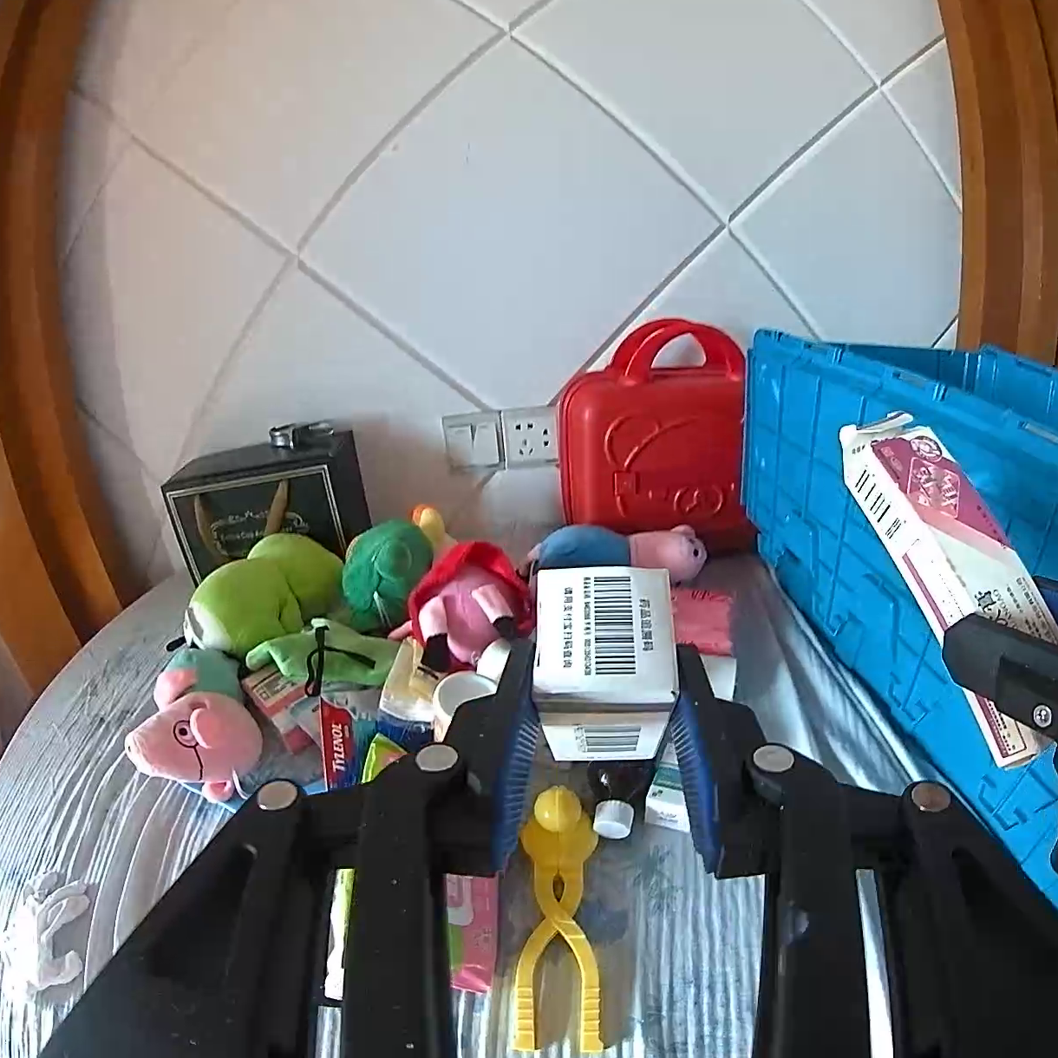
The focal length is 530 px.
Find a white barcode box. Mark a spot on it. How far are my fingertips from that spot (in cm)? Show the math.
Where the fingertips would meet: at (597, 661), depth ~ 13.1 cm
White barcode box: at (608, 661), depth ~ 10.5 cm
Ahead = object depth - fingertip depth = 10.5 - 13.1 = -2.6 cm
Right of the fingertips ~ 0.2 cm
Down from the fingertips ~ -0.7 cm
Distance = sqrt(ahead**2 + right**2 + down**2) = sqrt((-2.6)**2 + 0.2**2 + (-0.7)**2) = 2.7 cm
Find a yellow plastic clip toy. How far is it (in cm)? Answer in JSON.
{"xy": [559, 840], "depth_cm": 31.4}
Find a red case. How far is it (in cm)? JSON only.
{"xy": [646, 441], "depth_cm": 59.3}
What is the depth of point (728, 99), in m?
0.56
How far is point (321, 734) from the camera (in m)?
0.38
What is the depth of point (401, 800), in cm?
6.7
